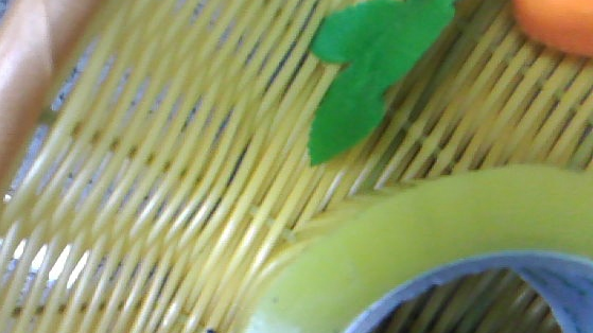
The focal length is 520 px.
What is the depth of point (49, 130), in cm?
10.0
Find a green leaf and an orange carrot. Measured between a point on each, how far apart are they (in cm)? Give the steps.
Green leaf: pixel (371, 62), depth ≈ 14.1 cm
Orange carrot: pixel (556, 19), depth ≈ 12.2 cm
Offset in the image plane ≈ 3.9 cm
Depth offset = 14.1 - 12.2 = 1.9 cm
Total distance = sqrt(offset in the image plane^2 + depth offset^2) = sqrt(3.9^2 + 1.9^2) = 4.3 cm
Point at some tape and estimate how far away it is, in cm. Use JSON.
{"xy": [380, 267], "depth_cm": 8.6}
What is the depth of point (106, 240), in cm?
12.6
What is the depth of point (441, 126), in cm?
14.8
